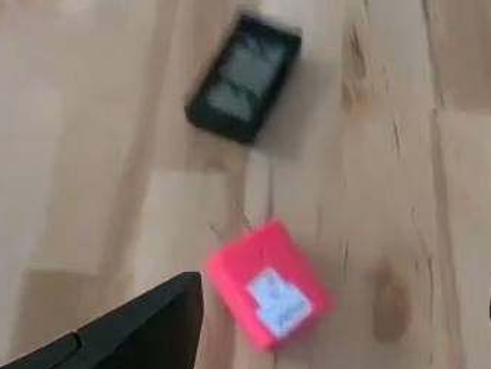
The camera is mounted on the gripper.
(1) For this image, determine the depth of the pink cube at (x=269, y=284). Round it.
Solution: 17 centimeters
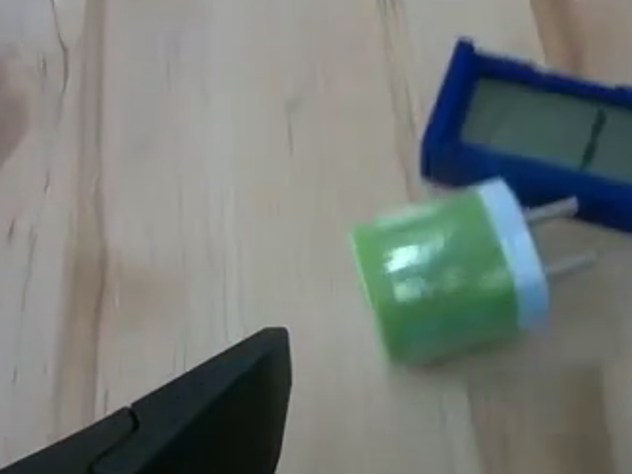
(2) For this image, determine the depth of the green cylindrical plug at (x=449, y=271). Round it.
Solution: 12 centimeters
